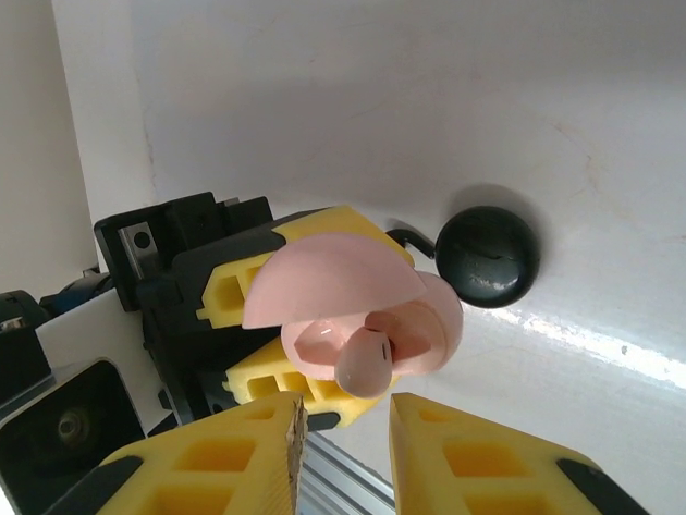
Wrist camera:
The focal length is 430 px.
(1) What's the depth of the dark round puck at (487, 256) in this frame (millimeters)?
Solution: ~196 millimeters.
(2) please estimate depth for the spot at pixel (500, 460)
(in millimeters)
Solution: ~68 millimeters.
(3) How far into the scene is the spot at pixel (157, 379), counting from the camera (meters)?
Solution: ~0.159 meters.
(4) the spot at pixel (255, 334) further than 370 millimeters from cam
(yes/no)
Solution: No.
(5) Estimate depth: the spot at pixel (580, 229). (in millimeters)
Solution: ~184 millimeters.
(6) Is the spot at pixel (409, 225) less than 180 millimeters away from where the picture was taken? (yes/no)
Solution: No.
